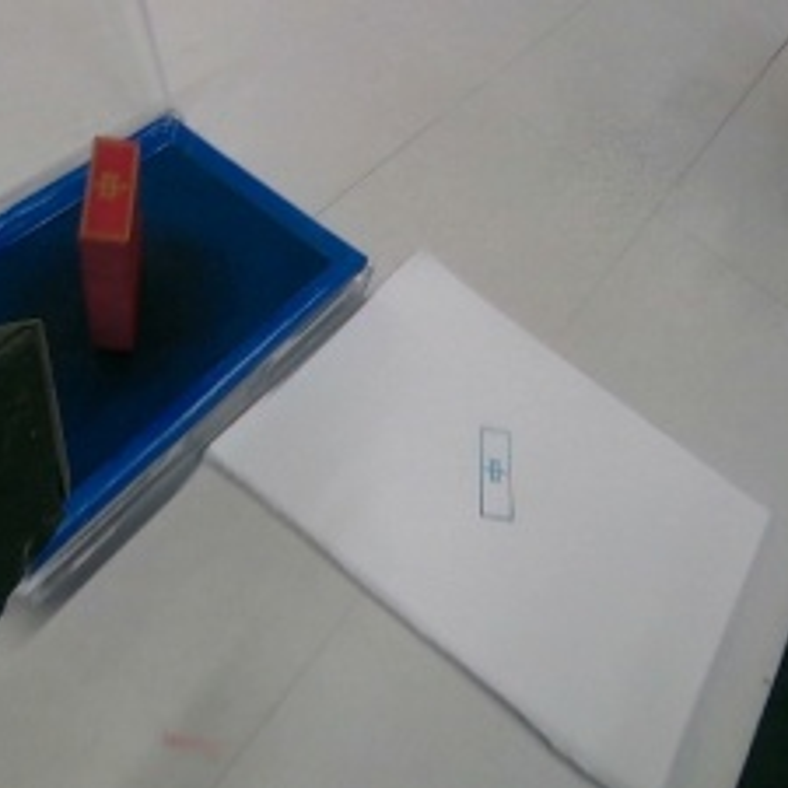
### If this photo were rotated 180 degrees, would the red block at column 110, row 243 end up left of centre?
[A] yes
[B] no
B

### Starting from the middle of the photo, should the arm slide left or right to avoid the red block at column 110, row 243?
[A] right
[B] left
A

